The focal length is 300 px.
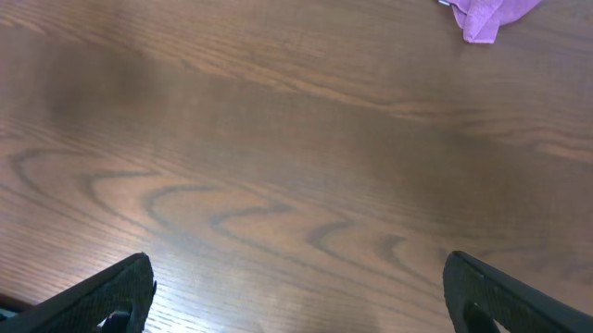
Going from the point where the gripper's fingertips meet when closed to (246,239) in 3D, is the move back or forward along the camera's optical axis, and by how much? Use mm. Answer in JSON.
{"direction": "forward", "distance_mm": 308}

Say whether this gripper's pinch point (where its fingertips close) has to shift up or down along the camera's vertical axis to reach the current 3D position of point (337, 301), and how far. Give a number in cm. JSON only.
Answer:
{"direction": "down", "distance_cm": 13.7}

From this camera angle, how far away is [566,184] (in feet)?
1.42

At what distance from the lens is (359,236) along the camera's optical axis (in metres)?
0.41

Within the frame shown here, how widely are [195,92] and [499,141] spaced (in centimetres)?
47.6

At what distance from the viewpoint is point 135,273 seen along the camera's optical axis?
89 millimetres

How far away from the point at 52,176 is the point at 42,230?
0.254 ft

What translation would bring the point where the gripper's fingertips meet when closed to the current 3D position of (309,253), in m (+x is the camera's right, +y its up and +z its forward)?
(0.022, -0.083, 0.303)

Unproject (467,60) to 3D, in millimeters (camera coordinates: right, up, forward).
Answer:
(292, 176, 501)

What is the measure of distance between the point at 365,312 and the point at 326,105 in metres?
0.30

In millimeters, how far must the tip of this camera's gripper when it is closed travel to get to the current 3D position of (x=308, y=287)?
315

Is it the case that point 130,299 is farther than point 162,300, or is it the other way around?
point 162,300

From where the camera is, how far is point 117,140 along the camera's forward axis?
17.60 inches

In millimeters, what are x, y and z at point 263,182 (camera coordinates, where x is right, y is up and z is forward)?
(-43, -25, 428)

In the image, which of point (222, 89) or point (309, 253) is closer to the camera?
point (309, 253)

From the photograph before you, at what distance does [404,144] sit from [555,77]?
0.29 metres

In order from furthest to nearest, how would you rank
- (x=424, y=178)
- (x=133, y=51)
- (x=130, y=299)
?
(x=133, y=51) → (x=424, y=178) → (x=130, y=299)

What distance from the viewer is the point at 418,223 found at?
412 millimetres

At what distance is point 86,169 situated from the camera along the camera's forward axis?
0.43m

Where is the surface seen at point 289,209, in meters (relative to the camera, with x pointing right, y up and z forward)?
(-0.006, -0.061, 0.416)

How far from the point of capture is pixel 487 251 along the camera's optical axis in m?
0.40

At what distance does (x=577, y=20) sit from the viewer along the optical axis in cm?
53.2

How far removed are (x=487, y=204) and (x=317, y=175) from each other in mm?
244

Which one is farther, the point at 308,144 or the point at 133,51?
the point at 133,51

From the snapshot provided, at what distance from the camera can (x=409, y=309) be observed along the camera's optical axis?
37.7cm

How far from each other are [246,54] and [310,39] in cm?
11.3

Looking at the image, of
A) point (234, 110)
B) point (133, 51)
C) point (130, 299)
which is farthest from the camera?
point (133, 51)
